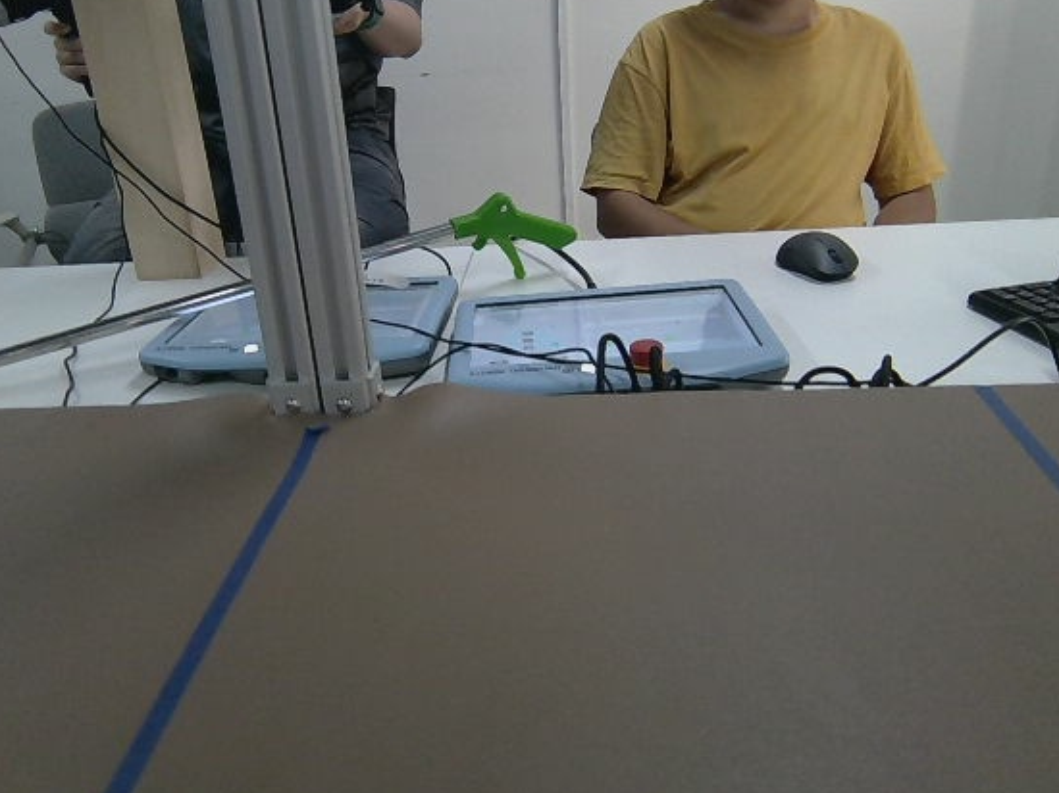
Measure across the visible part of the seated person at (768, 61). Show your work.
Physical size ≈ 48.1 cm
Opposite edges: (615, 69), (907, 55)
Size in pixels = √((907 - 615)² + (69 - 55)²) = 292 px
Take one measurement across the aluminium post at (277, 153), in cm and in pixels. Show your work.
Physical size ≈ 6.3 cm
Opposite edges: (232, 160), (345, 143)
Size in pixels = √((345 - 232)² + (160 - 143)²) = 114 px
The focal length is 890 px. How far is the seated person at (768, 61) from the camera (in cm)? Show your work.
Distance = focal length · physical size / size in pixels = 890 · 48.1 / 292 = 146.6 cm
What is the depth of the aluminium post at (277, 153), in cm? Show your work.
Distance = focal length · physical size / size in pixels = 890 · 6.3 / 114 = 49.2 cm
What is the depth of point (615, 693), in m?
0.336
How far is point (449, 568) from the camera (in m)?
0.414
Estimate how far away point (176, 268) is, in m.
1.208
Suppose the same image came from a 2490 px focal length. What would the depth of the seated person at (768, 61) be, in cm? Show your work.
Distance = focal length · physical size / size in pixels = 2490 · 48.1 / 292 = 410.2 cm
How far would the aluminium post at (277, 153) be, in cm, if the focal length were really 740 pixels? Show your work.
Distance = focal length · physical size / size in pixels = 740 · 6.3 / 114 = 40.9 cm
